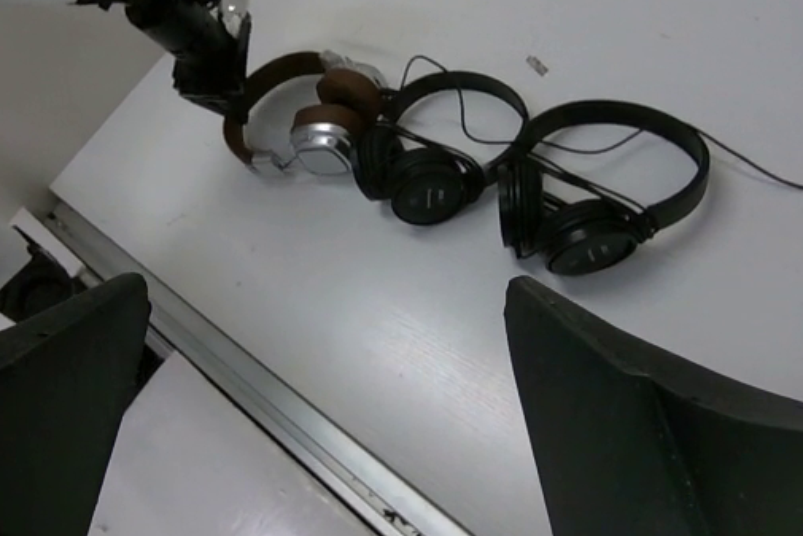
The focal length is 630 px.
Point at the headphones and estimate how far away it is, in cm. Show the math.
Pixel: (582, 236)
Endpoints: (498, 187), (706, 187)
Span in pixels = 706 - 498 = 208 px
Actual span: about 14.5 cm
Depth = focal length * actual span / span in pixels = 630 * 14.5 / 208 = 43.9 cm
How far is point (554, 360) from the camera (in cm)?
11.4
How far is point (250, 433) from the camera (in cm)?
52.8
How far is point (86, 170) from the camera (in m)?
0.843
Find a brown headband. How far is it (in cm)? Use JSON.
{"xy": [282, 69], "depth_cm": 71.4}
